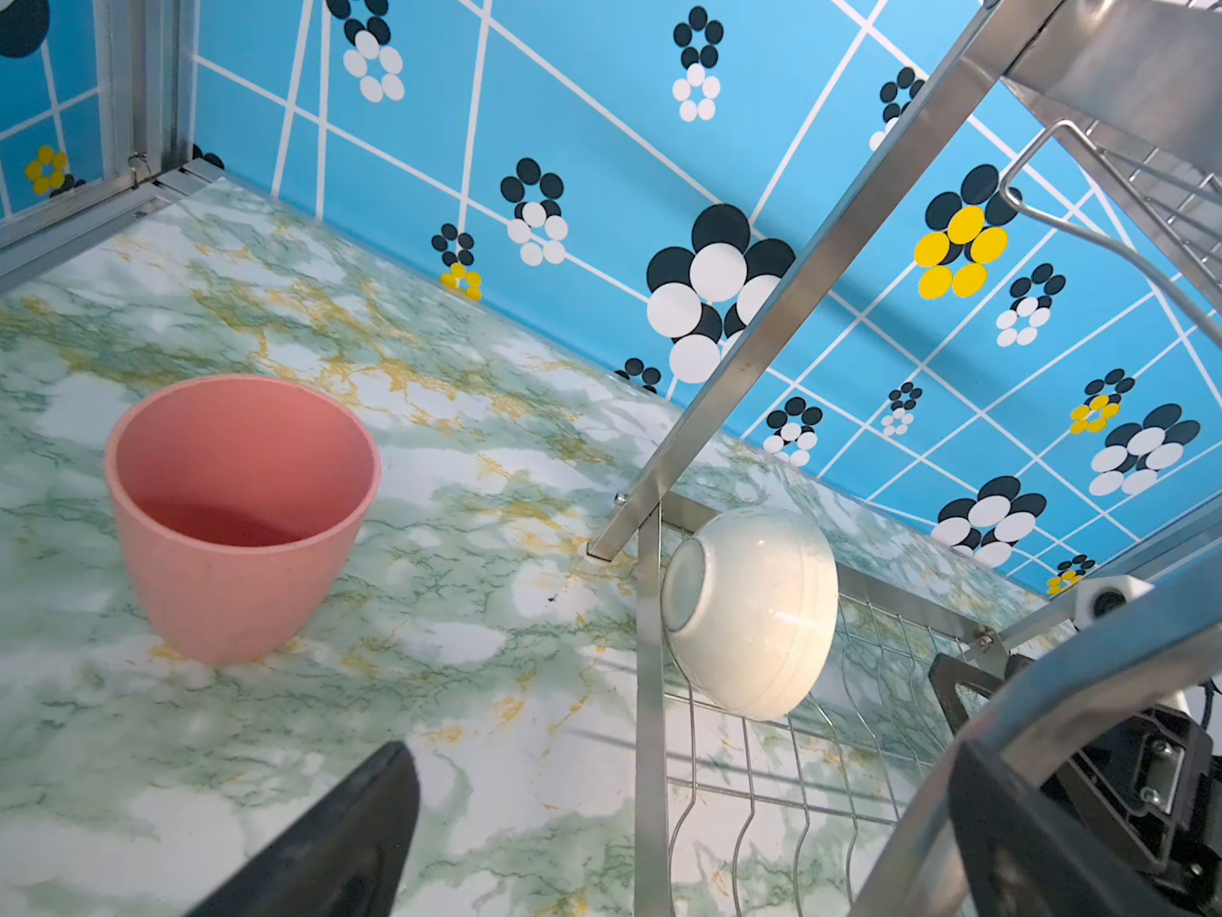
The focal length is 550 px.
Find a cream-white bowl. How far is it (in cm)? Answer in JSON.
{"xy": [753, 575], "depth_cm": 31.2}
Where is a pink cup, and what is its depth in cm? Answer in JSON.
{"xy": [242, 466], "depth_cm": 23.9}
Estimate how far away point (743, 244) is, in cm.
53.5
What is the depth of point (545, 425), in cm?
46.2
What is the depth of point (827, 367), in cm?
62.7
